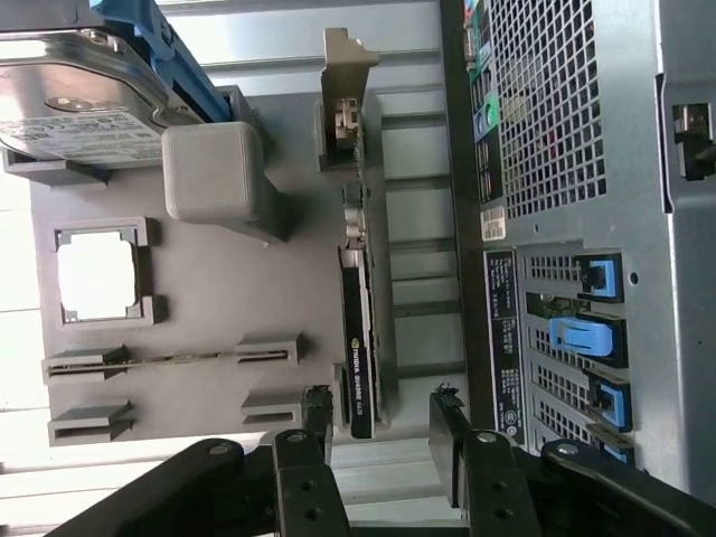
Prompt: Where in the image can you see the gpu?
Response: column 360, row 337

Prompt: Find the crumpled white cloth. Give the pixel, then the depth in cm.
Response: crumpled white cloth not visible

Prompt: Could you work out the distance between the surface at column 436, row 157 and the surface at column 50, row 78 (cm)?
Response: 20.4 cm

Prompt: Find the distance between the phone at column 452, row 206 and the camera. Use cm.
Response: not in the image

